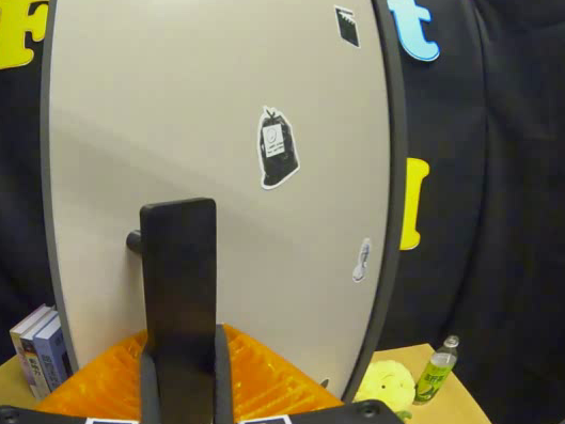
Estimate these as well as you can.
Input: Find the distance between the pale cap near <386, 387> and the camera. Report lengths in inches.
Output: approximately 27.2 in
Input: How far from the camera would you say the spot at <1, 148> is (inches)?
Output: approximately 27.9 in
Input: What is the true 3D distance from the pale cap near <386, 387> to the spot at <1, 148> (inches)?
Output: approximately 47.4 in
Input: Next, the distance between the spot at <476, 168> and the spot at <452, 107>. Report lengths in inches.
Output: approximately 9.5 in
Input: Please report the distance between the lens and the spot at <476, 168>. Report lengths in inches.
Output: approximately 41.4 in
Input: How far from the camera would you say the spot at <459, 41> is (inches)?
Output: approximately 37.5 in
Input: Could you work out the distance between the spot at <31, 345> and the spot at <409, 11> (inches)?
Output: approximately 56.0 in
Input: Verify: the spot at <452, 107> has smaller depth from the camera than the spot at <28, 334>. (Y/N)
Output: N
